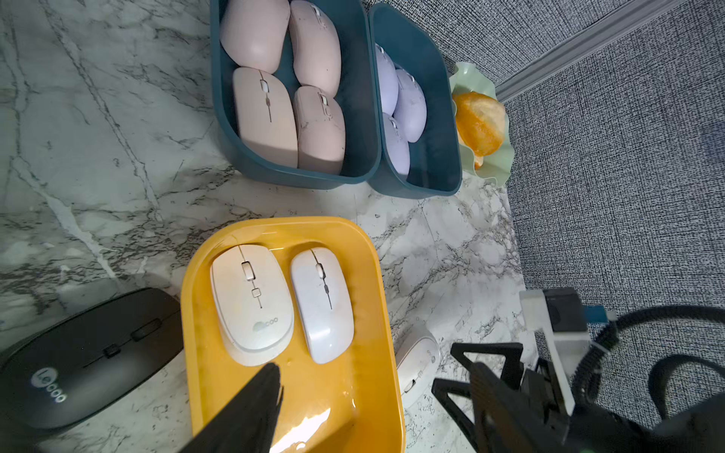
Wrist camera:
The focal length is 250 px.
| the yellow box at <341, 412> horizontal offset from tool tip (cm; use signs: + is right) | -3.1 |
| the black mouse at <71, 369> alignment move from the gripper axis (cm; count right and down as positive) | -17.1, +4.3 |
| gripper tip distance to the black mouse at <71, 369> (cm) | 18.0 |
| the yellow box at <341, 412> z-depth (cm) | 27.2 |
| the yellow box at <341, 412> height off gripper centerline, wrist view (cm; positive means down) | +19.8 |
